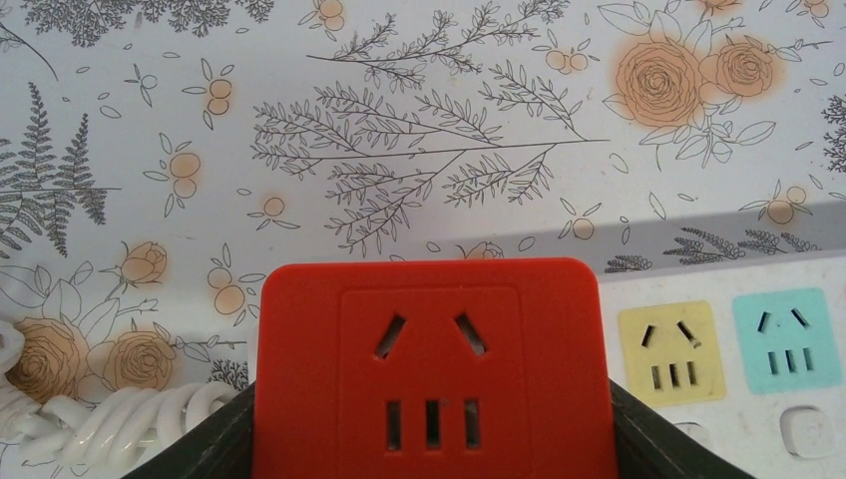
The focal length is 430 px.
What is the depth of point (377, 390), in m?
0.070
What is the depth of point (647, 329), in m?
0.149
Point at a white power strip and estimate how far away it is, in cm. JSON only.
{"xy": [773, 428], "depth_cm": 14.6}
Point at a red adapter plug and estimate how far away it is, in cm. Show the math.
Pixel: (433, 378)
Endpoints: (257, 368), (606, 368)
Apparent size = 606 − 257 = 349 px
Actual size ≈ 5.7 cm
Depth = focal length × actual size ÷ apparent size = 430 × 5.7 ÷ 349 = 7.0 cm
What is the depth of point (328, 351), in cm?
7.1
